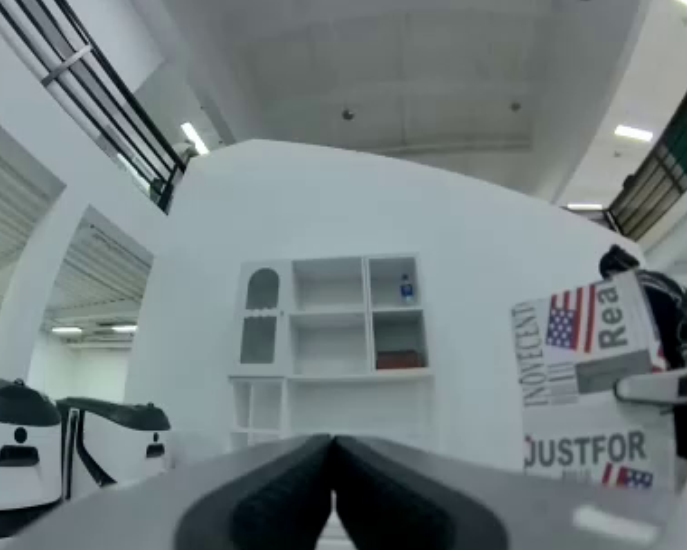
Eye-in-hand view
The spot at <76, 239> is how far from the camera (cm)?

I'd say 207.7cm.

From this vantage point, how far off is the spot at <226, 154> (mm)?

The camera is 2840mm from the spot at <226, 154>.

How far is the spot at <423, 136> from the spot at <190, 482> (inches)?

roughly 231.4in

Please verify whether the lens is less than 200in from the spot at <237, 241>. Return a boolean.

true

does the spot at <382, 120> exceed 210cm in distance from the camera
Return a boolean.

true

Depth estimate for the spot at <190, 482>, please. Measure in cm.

Roughly 5.9cm from the viewpoint.

